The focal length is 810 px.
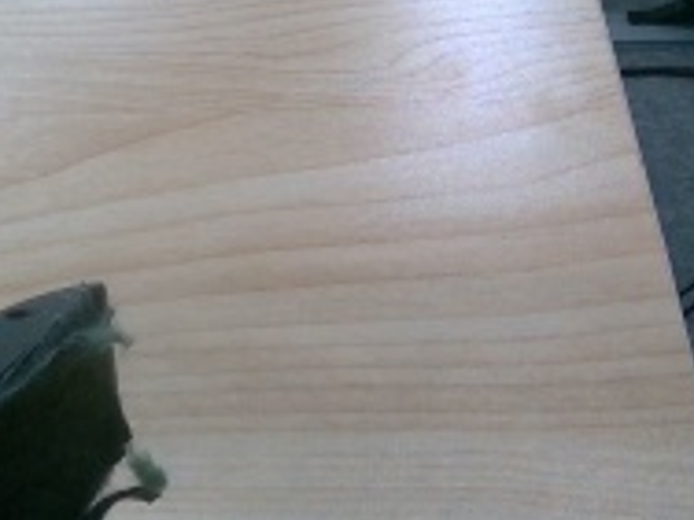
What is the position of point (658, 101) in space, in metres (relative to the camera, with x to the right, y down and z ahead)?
(0.508, -0.258, 1.279)

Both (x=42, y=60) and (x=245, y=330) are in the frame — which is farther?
(x=42, y=60)

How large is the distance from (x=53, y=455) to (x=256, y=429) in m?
0.055

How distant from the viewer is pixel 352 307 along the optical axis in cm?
14.6

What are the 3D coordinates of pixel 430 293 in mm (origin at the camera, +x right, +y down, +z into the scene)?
(15, 6, 146)

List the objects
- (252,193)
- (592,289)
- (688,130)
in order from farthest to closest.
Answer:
(688,130) → (252,193) → (592,289)

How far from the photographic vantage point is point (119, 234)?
163 millimetres

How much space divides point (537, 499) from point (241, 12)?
0.151 metres

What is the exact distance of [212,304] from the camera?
149 millimetres

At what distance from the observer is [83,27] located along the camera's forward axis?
0.216 metres

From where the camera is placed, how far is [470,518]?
0.384 feet

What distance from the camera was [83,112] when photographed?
0.191m

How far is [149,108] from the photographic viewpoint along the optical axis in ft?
0.624

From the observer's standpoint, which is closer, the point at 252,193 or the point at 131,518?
the point at 131,518

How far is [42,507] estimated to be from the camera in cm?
7.7

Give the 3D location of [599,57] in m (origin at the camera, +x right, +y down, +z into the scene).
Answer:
(0.061, -0.049, 0.190)

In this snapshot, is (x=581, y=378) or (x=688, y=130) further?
(x=688, y=130)

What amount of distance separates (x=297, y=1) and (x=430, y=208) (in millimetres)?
86

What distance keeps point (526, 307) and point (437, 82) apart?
2.71 inches

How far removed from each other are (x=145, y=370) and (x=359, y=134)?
7.1 cm

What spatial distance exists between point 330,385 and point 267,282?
0.087 feet

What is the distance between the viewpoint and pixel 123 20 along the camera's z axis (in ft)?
0.712

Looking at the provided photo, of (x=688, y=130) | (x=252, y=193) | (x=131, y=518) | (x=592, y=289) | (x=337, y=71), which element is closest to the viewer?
(x=131, y=518)
